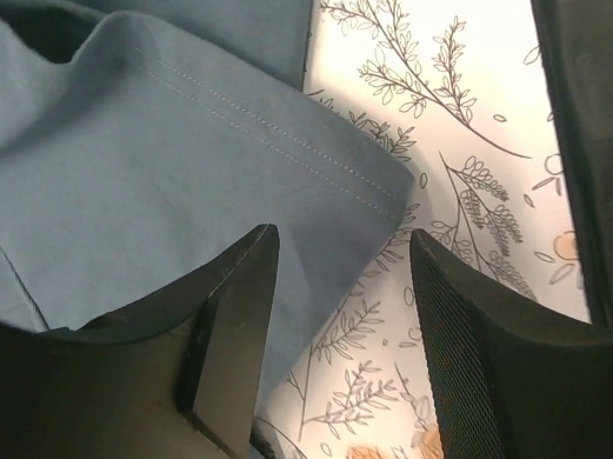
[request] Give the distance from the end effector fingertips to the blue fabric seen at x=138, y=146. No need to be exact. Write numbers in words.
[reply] eighty-eight millimetres
